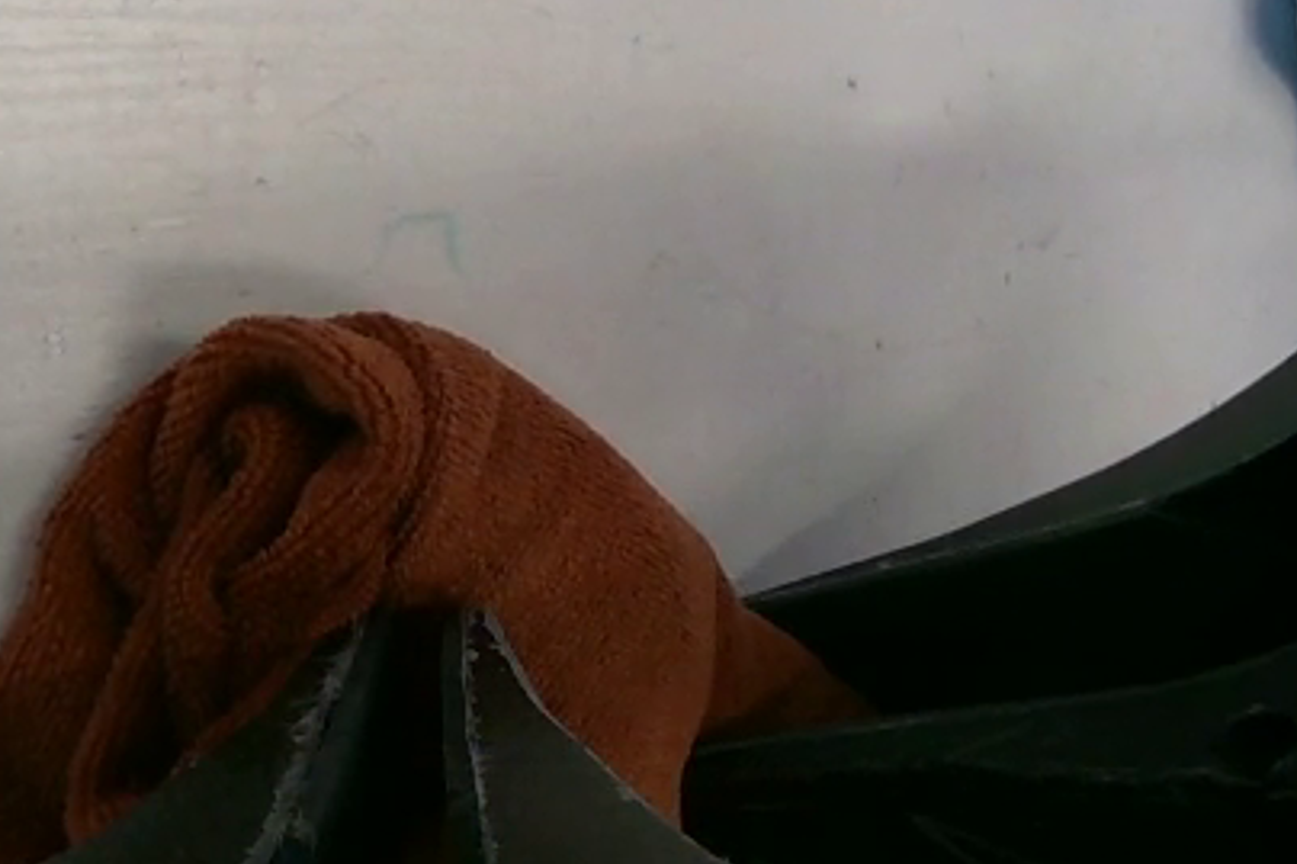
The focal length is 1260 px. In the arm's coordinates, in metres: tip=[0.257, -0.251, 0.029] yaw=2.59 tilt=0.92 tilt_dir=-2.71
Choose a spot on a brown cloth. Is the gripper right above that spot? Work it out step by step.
Brown cloth: at (313, 473)
Spot straight below the gripper: (417, 624)
Offset right in the picture ≈ -0.014 m
Offset up in the picture ≈ 0.019 m
Picture right, in the arm's axes = (cos(yaw), sin(yaw)) = (cos(2.59), sin(2.59)) = (-0.852, 0.524)
Picture up, in the arm's axes = (-sin(yaw), cos(yaw)) = (-0.524, -0.852)
Move = offset right × picture right + offset up × picture up = -0.014 × (-0.852, 0.524) + 0.019 × (-0.524, -0.852) = (0.002, -0.024) m
Goal = tip + move = (0.257, -0.251) + (0.002, -0.024) = (0.259, -0.275) m
Distance to move = √(0.002² + (-0.024)²) = 0.024 m
Lined up (within 0.02 m)? 0.024 ≥ 0.02, so no
